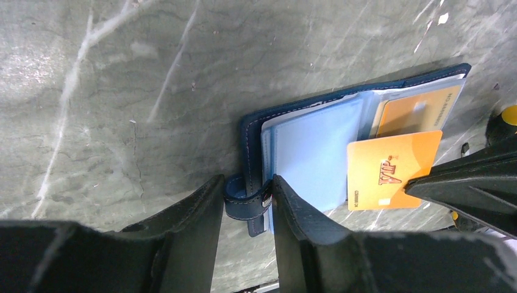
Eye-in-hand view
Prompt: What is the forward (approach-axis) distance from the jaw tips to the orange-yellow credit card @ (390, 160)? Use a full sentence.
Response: Ignoring sideways offset, the orange-yellow credit card @ (390, 160) is ahead of the fingertips along the gripper's pointing direction by 0.9in.

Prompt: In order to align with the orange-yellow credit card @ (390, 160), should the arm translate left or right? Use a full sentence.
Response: Relative to the gripper, the orange-yellow credit card @ (390, 160) is on the right.

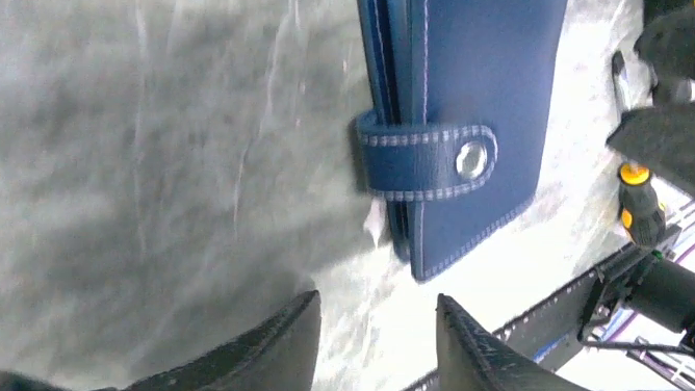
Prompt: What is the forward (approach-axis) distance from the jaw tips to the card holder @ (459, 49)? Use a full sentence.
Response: Ignoring sideways offset, the card holder @ (459, 49) is ahead of the fingertips along the gripper's pointing direction by 1.7in.

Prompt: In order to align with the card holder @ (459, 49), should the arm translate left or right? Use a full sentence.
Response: Relative to the gripper, the card holder @ (459, 49) is on the right.

